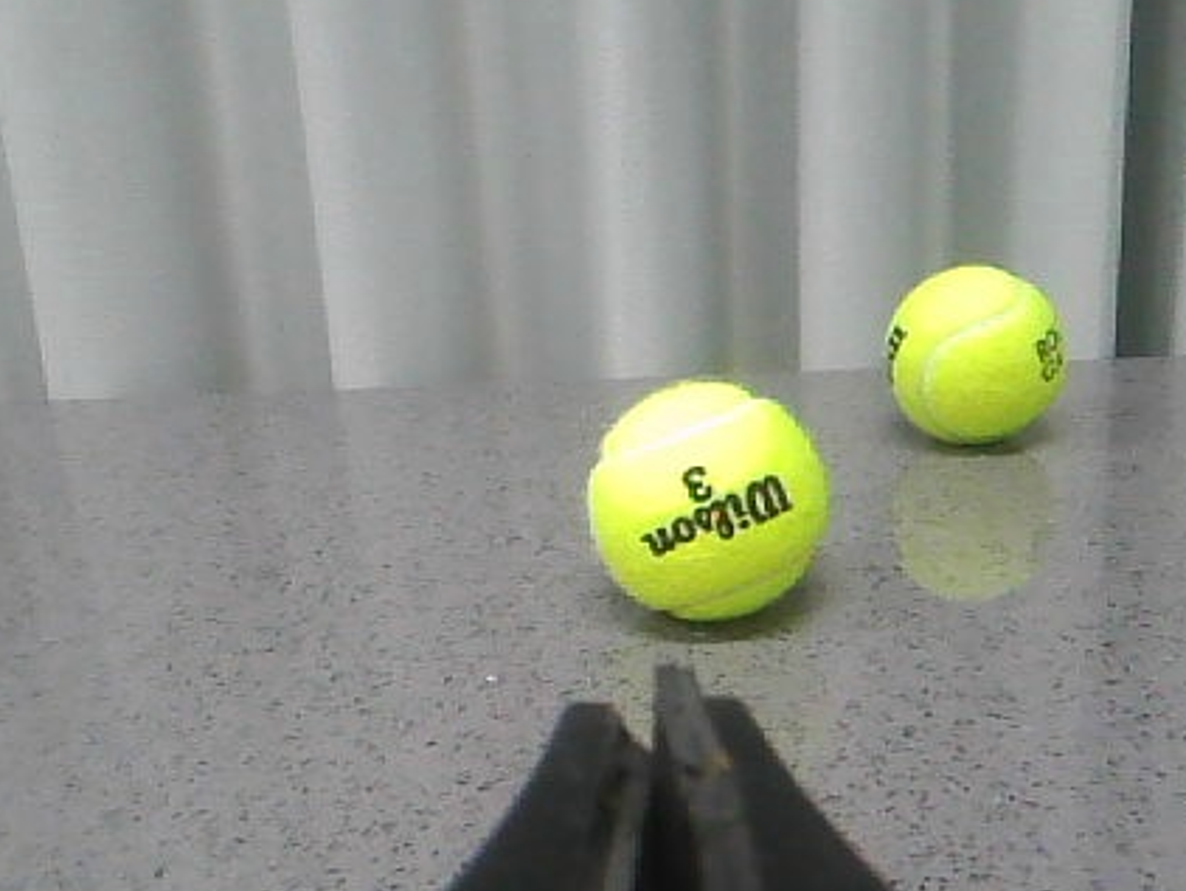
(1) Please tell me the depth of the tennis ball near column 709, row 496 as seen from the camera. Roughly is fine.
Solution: 36 centimeters from the camera.
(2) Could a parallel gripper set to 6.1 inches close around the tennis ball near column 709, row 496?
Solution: yes
